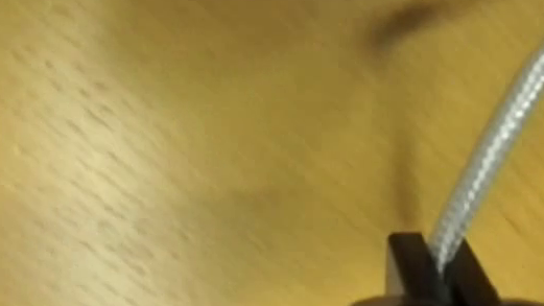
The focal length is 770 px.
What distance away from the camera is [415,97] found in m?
0.22

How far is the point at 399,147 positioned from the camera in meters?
0.23

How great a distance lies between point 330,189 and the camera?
0.23 meters

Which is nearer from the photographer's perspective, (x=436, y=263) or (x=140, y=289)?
(x=436, y=263)

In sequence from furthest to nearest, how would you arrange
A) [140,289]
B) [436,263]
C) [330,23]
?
[140,289] → [330,23] → [436,263]

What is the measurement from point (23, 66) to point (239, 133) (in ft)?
0.20

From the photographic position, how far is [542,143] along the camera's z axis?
23.1cm

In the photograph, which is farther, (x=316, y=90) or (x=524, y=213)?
(x=524, y=213)

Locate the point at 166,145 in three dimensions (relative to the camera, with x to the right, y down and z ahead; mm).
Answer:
(-30, -2, 219)

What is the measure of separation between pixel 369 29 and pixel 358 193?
5.0 centimetres

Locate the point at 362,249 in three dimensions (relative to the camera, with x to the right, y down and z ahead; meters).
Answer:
(0.029, 0.030, 0.239)

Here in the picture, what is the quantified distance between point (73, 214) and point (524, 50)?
0.14 metres

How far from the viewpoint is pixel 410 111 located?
22.3 cm

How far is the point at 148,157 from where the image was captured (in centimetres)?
22.0

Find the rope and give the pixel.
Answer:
(499,137)

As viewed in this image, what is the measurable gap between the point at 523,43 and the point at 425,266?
9.8 centimetres

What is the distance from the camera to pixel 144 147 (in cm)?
21.8

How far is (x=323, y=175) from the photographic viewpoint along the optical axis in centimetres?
22.8
